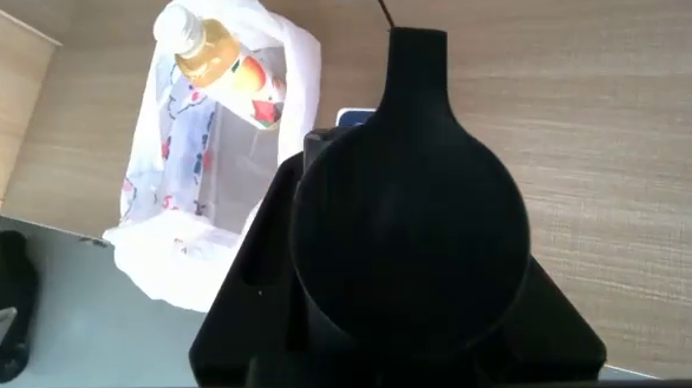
From the lens, the spot at pixel (663, 282) is about 0.307 metres away.
From the lens, the spot at pixel (639, 136) is about 0.331 metres away.
From the lens, the spot at pixel (237, 77) is about 0.377 metres away.
